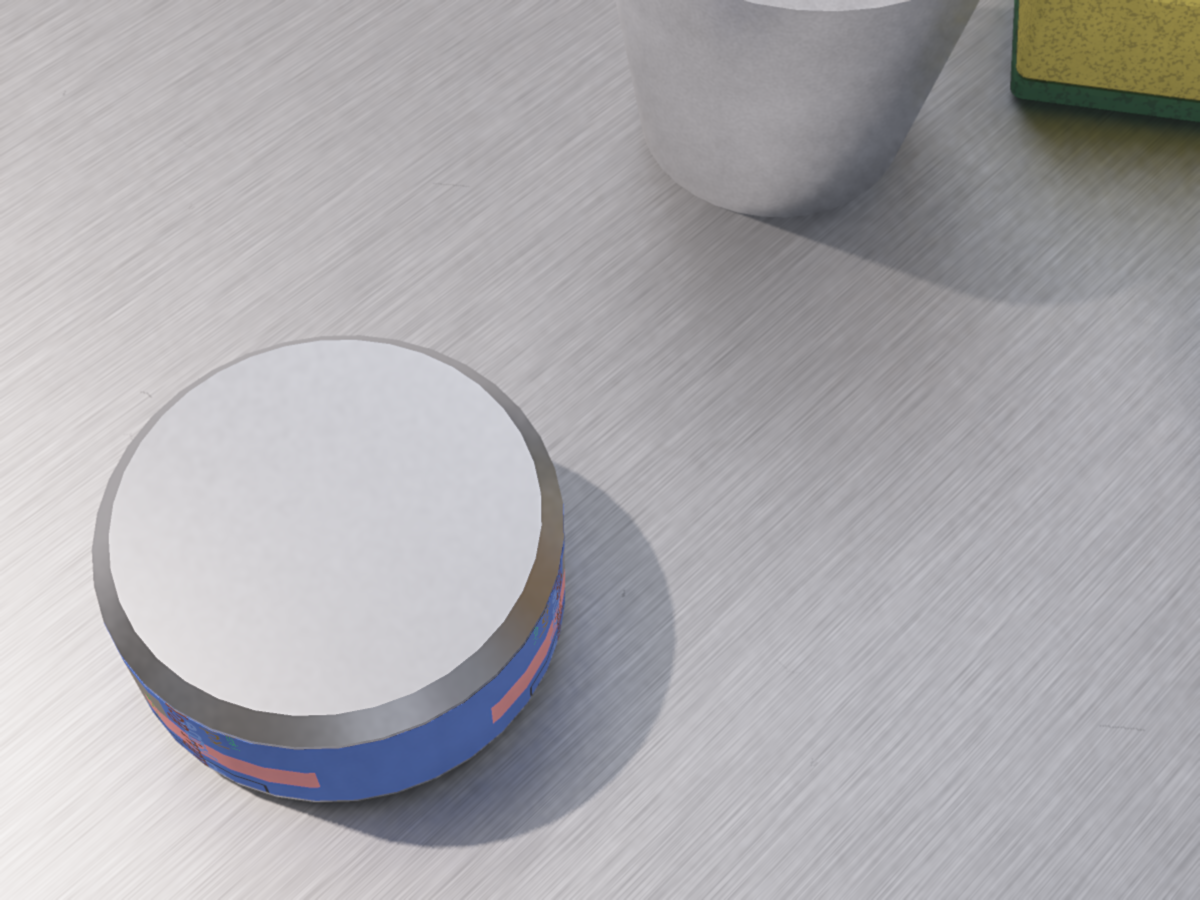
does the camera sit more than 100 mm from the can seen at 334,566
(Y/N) Y
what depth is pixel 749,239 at 369 mm
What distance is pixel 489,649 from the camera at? 277 mm
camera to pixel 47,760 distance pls 301 mm
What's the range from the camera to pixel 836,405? 345 mm
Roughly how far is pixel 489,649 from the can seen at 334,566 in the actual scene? 32 mm
